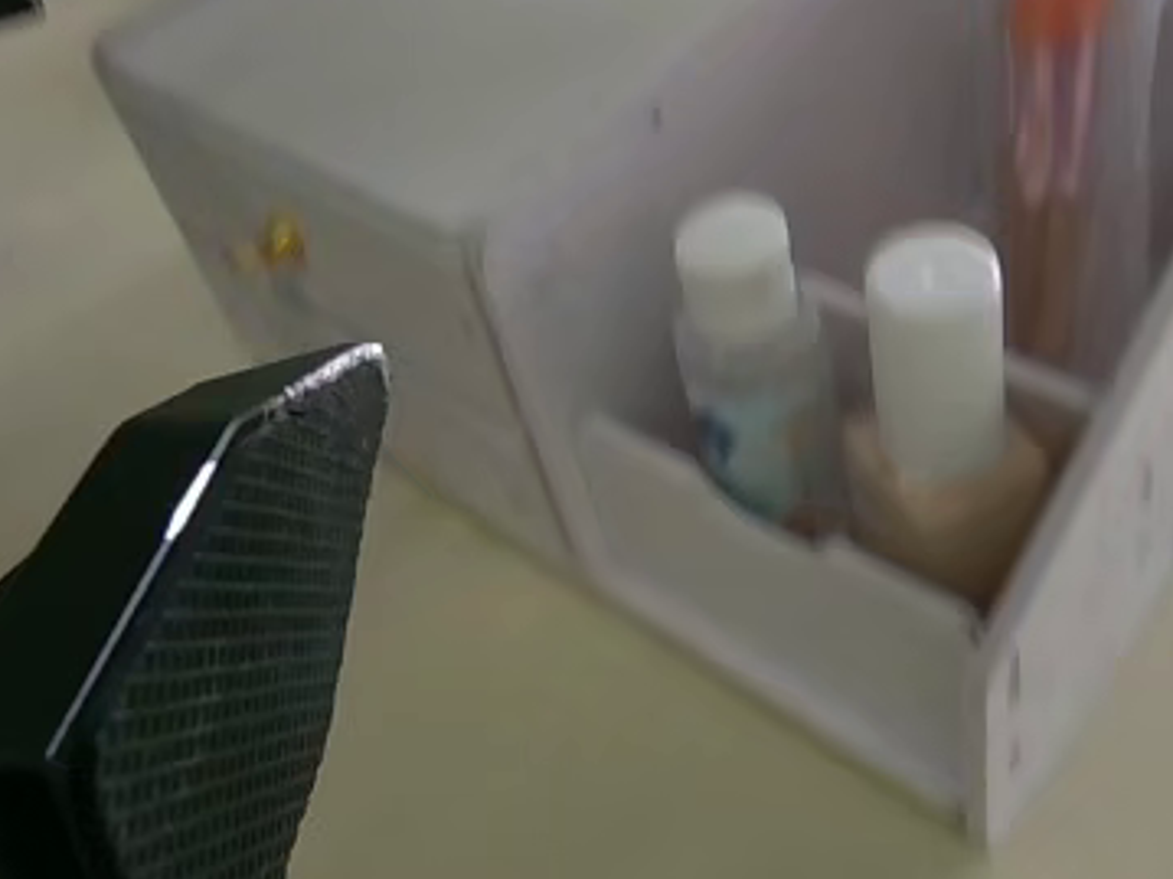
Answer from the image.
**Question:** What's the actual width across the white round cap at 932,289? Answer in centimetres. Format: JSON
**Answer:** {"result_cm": 2.4}

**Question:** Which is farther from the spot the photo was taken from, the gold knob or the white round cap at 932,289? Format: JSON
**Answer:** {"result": "gold knob"}

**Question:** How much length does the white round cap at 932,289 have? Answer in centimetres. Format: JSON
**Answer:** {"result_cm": 4.9}

